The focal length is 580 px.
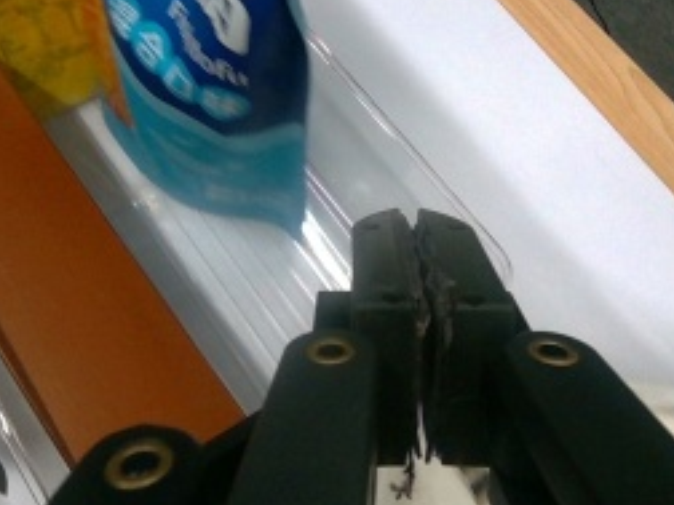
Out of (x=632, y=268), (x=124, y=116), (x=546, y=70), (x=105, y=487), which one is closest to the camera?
(x=105, y=487)

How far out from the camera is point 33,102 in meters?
0.255

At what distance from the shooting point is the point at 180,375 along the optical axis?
0.602 ft

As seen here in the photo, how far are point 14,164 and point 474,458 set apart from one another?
0.187 m

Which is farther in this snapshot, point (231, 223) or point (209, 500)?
point (231, 223)

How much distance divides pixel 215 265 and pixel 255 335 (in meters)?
0.037

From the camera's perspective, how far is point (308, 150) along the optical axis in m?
0.298

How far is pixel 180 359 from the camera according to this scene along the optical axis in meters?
0.185

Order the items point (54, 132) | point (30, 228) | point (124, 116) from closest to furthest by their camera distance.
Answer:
point (30, 228) → point (124, 116) → point (54, 132)

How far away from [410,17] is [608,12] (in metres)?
1.244

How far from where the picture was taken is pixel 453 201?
30.2cm

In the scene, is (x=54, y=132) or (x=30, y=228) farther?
(x=54, y=132)

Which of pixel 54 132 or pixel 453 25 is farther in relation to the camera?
pixel 453 25

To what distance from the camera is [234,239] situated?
27.1cm

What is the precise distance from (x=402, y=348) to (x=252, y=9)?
0.096m

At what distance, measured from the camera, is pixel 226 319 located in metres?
0.256

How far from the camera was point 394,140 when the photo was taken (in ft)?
1.020

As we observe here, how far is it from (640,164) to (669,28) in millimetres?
1304

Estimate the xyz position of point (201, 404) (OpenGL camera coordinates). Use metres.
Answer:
(-0.041, -0.047, -0.181)

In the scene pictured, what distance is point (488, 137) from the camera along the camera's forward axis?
0.323 meters

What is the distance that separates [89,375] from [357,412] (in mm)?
141

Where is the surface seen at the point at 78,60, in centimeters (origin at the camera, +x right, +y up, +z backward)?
(-11.3, 8.4, -25.3)

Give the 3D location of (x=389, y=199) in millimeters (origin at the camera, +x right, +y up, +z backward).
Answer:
(27, 27, -296)
